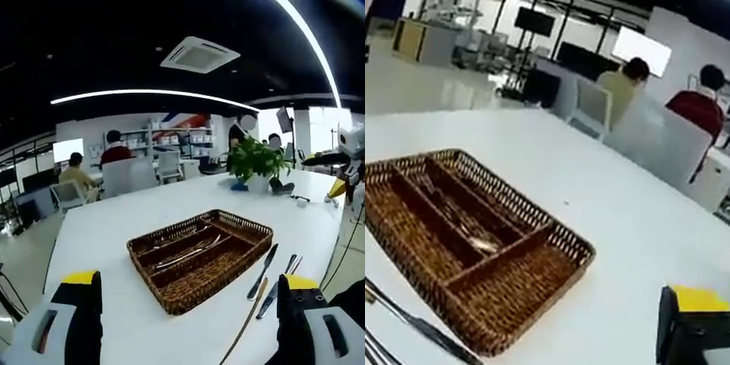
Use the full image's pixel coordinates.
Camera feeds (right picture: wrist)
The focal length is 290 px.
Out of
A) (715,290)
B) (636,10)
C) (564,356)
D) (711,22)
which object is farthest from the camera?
(636,10)

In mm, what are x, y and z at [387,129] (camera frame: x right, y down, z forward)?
(-396, -131, 637)

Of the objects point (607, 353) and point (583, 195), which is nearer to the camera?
point (607, 353)

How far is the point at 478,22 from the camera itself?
188.00 inches

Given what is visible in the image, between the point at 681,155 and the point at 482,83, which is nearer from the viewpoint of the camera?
the point at 681,155

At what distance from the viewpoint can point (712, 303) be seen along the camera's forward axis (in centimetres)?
9.0

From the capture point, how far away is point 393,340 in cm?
25.4

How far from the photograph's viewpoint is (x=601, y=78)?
2.27 metres

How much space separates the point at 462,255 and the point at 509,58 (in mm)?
5053

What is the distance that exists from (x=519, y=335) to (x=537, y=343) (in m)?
0.04

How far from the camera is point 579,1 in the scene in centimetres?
444.3

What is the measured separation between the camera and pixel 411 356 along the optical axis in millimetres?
251

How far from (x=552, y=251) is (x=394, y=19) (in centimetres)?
592.0

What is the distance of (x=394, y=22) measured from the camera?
4.47 meters

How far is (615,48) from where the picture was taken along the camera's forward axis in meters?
2.61

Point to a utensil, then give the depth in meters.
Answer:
(371, 340), 0.239 meters

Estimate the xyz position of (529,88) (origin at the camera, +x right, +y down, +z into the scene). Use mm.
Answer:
(-252, -1411, 4206)

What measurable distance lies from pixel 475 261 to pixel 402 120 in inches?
20.75

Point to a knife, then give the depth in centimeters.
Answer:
[414,321], 28.8 centimeters
